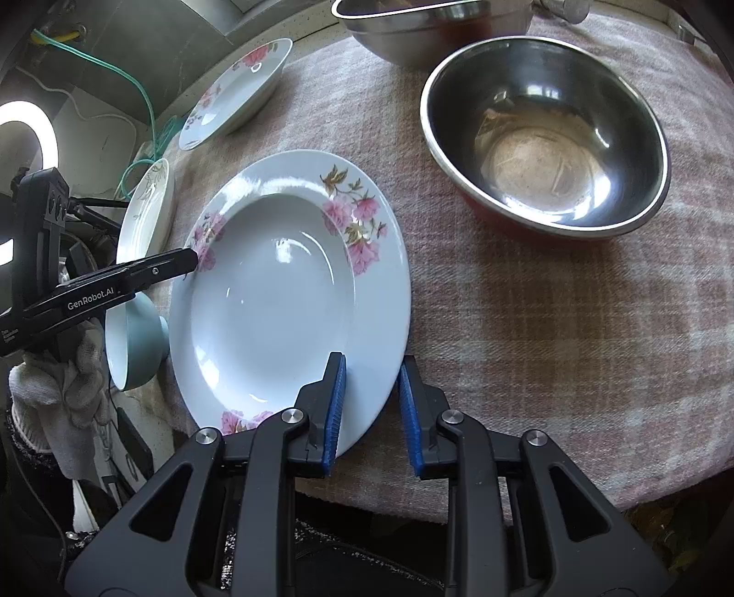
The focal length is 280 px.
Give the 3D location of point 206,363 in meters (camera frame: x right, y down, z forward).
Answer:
(-0.117, 0.052, 0.176)

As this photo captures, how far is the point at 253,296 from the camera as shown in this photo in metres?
0.18

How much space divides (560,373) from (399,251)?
0.10 meters

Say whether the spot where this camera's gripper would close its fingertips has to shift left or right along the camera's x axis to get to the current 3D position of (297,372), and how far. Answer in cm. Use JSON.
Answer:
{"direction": "left", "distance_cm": 4.1}

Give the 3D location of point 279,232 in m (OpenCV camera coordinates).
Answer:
(-0.057, -0.038, 0.174)

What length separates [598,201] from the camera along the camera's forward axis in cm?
10.7

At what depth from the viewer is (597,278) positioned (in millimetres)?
105

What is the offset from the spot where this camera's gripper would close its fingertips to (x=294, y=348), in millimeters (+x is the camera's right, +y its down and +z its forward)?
(-43, -3, 28)

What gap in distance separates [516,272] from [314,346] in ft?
0.37

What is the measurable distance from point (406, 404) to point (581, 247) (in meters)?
0.11

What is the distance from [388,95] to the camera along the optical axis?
0.17 meters

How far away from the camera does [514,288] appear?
12.3cm

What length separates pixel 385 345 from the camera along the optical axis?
0.378ft

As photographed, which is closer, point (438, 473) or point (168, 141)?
point (438, 473)

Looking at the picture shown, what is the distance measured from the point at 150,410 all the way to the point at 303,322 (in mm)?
275

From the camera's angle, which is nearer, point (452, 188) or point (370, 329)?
point (370, 329)

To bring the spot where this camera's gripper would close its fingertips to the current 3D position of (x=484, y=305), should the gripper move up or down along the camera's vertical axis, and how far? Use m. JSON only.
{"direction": "up", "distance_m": 0.029}

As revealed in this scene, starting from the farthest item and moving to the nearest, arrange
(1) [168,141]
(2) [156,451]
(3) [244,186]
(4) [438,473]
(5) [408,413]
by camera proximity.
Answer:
(1) [168,141] > (2) [156,451] > (3) [244,186] > (5) [408,413] > (4) [438,473]

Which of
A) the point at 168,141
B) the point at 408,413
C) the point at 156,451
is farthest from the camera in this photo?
the point at 168,141

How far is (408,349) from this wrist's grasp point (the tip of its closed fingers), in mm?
23

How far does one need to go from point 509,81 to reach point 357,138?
10.8 cm

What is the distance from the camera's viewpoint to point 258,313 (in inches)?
6.88

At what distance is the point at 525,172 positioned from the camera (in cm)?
12.8

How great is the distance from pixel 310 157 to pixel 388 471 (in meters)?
0.18

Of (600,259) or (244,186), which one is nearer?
(600,259)

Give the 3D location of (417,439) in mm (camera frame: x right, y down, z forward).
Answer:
(15, 44, 74)

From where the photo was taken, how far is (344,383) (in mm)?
114
